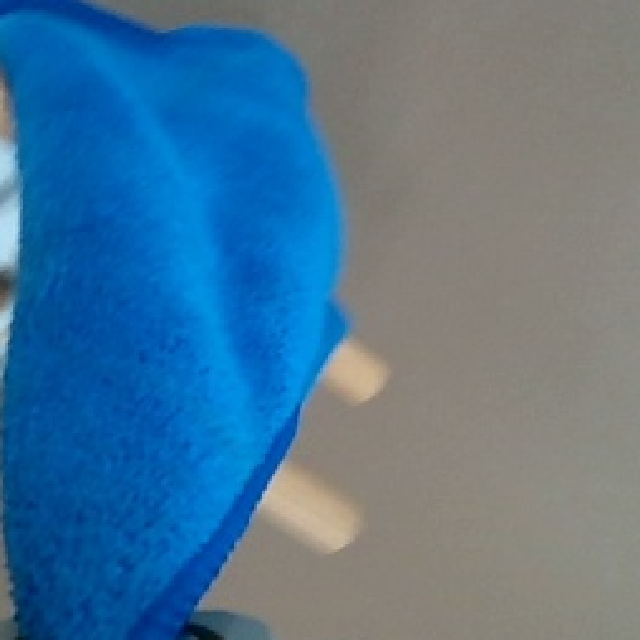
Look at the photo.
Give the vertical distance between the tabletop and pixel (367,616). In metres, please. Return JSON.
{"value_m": 0.000}
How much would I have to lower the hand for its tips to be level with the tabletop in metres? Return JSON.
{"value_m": 0.212}
